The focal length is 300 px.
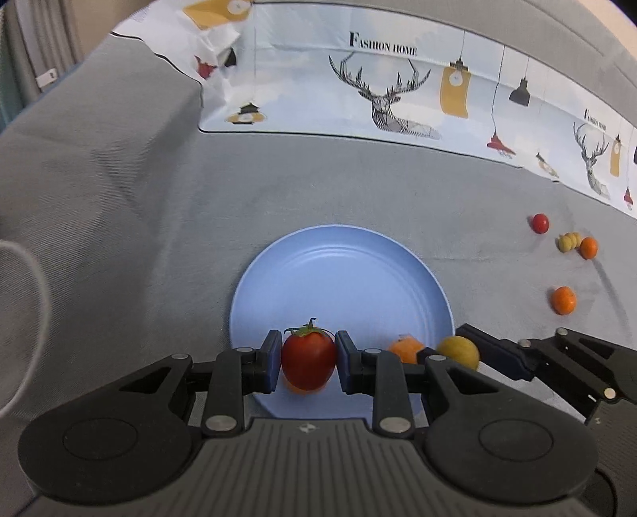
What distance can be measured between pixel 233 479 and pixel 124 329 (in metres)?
0.218

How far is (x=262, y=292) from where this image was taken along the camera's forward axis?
0.255 m

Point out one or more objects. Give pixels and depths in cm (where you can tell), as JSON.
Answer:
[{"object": "yellow fruit", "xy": [458, 352]}, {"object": "small red tomato", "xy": [540, 223], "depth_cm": 34.8}, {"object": "orange fruit", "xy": [406, 350]}, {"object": "printed deer sheet", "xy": [398, 92], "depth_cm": 46.4}, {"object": "blue plate", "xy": [342, 278], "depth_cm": 27.7}, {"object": "white cable", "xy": [44, 318]}]

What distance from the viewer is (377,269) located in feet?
0.930

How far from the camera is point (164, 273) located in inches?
10.49

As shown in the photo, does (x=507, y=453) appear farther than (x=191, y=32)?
No

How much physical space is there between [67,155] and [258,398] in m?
0.236

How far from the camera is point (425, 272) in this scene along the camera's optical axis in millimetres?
271

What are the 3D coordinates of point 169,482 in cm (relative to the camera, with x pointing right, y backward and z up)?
(-2.6, -3.9, -4.0)

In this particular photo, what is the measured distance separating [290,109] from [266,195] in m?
0.204

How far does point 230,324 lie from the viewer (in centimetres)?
22.5

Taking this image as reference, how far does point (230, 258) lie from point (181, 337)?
91mm

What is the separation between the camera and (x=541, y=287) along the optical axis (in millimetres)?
304

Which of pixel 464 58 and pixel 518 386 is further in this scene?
pixel 464 58

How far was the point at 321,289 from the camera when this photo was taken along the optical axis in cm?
27.0

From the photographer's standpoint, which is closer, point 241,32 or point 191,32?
point 191,32

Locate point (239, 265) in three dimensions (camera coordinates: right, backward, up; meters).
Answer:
(-0.068, -0.280, 0.001)

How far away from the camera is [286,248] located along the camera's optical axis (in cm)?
27.2
